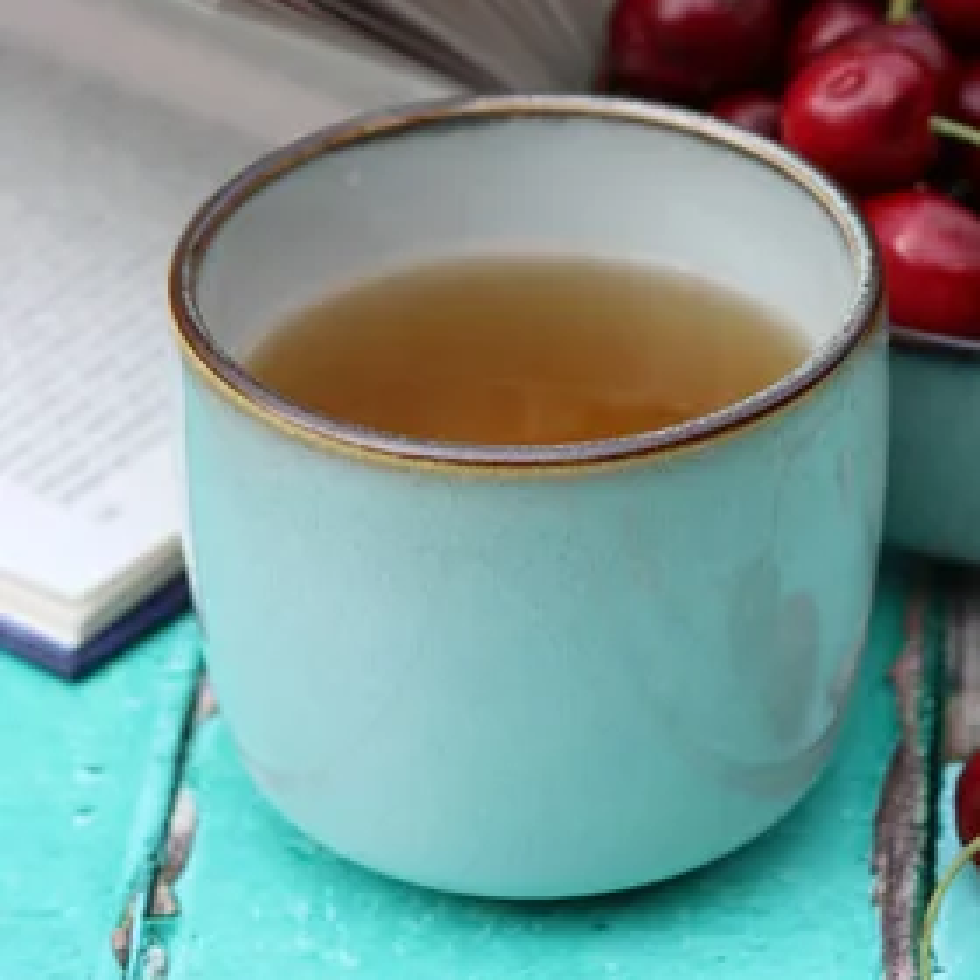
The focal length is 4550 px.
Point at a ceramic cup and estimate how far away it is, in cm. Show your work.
Location: (530, 561)
Opposite edges: (516, 99), (544, 890)
Size in pixels = √((544 − 516)² + (890 − 99)²) = 791 px
Actual size ≈ 9.2 cm
Depth = focal length × actual size ÷ size in pixels = 4550 × 9.2 ÷ 791 = 52.9 cm
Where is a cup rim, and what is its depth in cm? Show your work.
Location: (512, 453)
Opposite edges: (169, 292), (883, 285)
Size in pixels = √((883 − 169)² + (292 − 285)²) = 714 px
Actual size ≈ 8.2 cm
Depth = focal length × actual size ÷ size in pixels = 4550 × 8.2 ÷ 714 = 52.3 cm
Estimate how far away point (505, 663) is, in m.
0.52
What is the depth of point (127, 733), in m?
0.57
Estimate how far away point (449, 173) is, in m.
0.58
